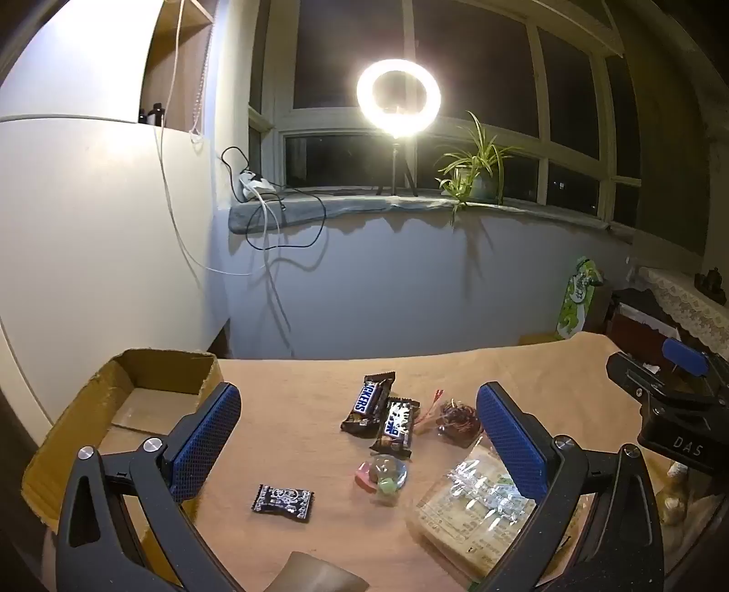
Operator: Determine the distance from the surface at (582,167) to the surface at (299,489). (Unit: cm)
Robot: 223.0 centimeters.
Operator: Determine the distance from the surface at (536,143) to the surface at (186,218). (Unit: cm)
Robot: 183.8 centimeters.
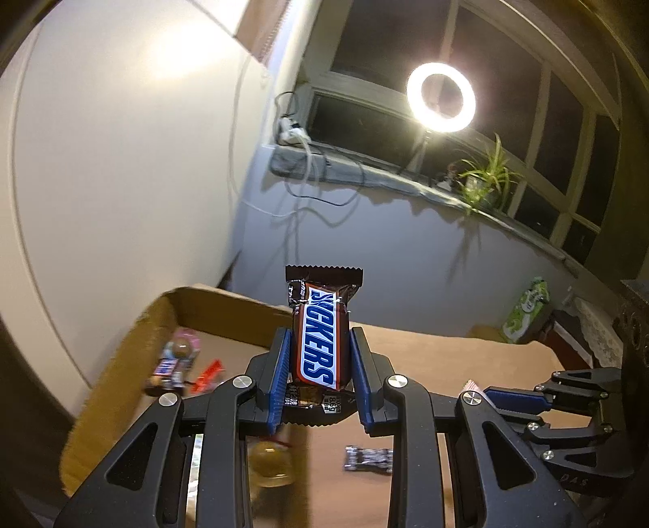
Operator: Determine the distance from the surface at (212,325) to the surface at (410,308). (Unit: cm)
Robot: 73.7 centimeters.
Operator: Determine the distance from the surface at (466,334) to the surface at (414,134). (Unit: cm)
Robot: 111.3 centimeters.
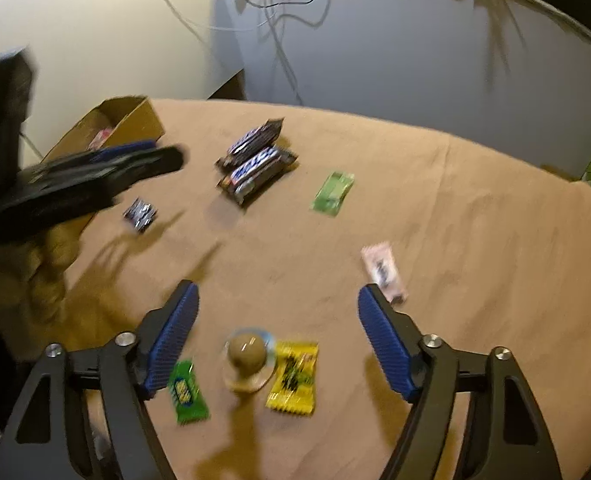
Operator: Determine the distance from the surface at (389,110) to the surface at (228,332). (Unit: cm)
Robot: 69.4 centimeters.
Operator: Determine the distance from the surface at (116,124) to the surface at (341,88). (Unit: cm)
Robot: 57.4 centimeters.
